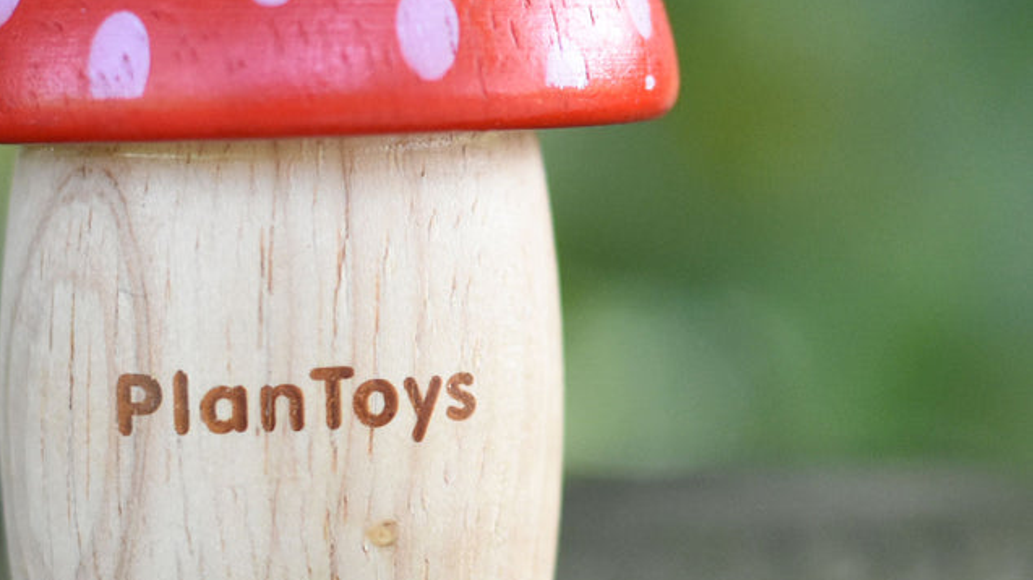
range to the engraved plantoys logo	10 in
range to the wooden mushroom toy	10 in
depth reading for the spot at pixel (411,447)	10 in
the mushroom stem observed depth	10 in
